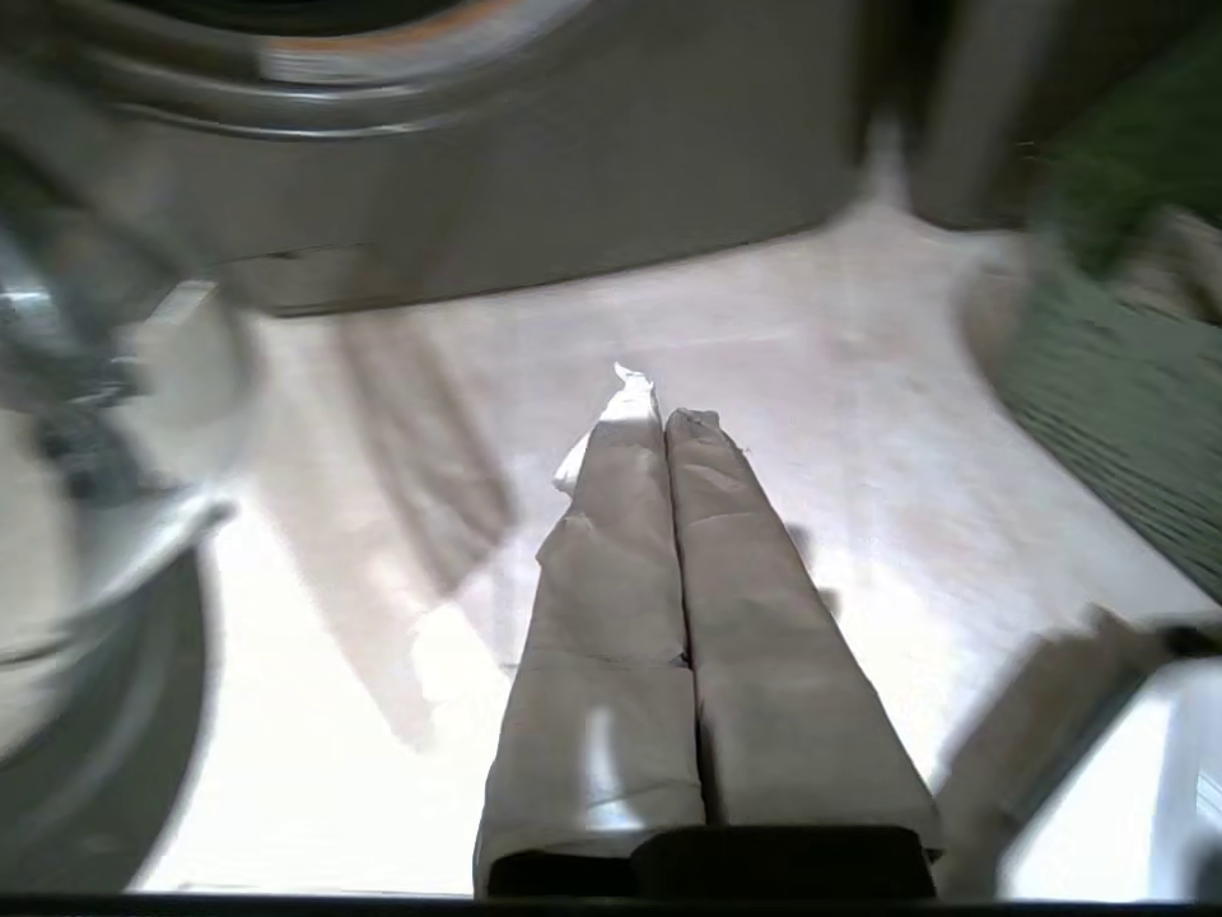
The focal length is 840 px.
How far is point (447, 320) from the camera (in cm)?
86.5
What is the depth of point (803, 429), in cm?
78.3
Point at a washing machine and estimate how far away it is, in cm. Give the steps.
Position in the image: (435, 148)
Edges: (172, 156), (858, 156)
Size in pixels = 858 - 172 = 686 px
True size ≈ 51.5 cm
Distance = focal length × true size / size in pixels = 840 × 51.5 / 686 = 63.1 cm
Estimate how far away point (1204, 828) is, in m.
0.431
